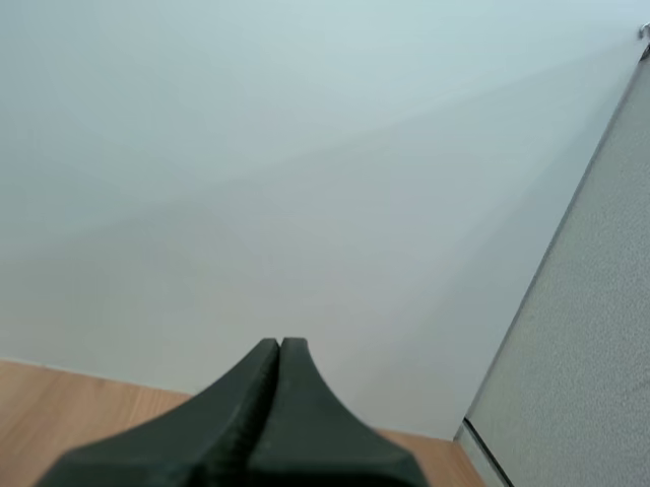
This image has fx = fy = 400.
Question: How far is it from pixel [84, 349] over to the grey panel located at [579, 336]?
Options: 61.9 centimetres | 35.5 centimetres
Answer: 61.9 centimetres

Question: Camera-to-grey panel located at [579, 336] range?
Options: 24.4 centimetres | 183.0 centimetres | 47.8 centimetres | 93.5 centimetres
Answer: 47.8 centimetres

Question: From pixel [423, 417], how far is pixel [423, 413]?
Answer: 0.8 centimetres

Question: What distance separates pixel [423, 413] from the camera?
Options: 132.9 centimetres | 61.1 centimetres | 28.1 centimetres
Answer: 61.1 centimetres

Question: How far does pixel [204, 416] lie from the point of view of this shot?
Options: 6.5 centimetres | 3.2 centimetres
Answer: 6.5 centimetres

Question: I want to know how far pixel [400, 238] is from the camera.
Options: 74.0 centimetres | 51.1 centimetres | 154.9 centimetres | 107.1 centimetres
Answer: 51.1 centimetres

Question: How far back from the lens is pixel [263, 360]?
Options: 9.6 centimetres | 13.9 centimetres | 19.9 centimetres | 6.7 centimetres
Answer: 9.6 centimetres

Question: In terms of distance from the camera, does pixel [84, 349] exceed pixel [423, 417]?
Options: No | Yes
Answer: No

